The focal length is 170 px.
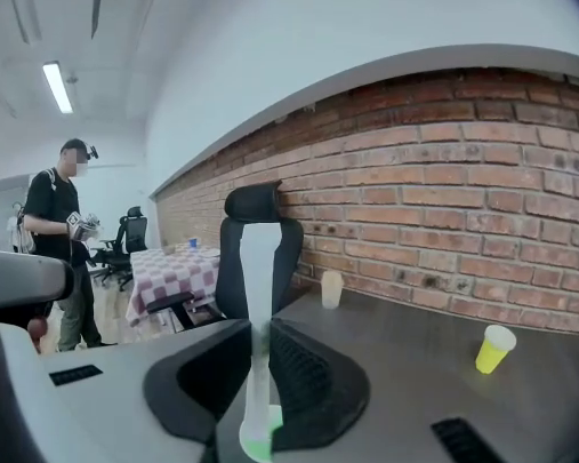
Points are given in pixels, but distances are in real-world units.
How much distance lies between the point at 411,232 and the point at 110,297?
288.6 centimetres

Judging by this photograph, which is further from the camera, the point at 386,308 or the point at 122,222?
the point at 122,222

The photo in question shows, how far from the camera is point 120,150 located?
2034mm

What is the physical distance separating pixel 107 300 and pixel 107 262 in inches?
25.13

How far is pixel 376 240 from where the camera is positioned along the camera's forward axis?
1.670ft

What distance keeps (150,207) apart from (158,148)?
5.001ft

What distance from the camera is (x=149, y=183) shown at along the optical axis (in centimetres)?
219.1

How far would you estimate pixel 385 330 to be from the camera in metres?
0.37

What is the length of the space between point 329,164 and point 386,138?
0.641 ft

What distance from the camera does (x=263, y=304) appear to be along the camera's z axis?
10.0 centimetres

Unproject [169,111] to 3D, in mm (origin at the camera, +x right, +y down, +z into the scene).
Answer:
(-1117, -1190, 1222)

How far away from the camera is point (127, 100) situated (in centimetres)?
157.9

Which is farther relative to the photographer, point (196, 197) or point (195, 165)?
point (196, 197)

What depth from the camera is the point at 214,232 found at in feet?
3.78

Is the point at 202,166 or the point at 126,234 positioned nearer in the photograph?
the point at 202,166

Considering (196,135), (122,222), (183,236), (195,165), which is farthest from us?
(122,222)

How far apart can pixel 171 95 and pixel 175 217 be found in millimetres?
1357

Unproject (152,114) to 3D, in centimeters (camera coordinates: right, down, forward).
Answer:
(-197.4, -178.7, 178.6)

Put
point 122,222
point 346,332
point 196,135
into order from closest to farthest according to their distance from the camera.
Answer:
point 346,332 → point 196,135 → point 122,222

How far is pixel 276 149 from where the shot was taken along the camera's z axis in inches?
27.40

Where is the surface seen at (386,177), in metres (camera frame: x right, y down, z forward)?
(0.281, -0.152, 0.464)

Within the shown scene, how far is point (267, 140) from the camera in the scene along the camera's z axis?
2.354 feet

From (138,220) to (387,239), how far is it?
9.300 feet
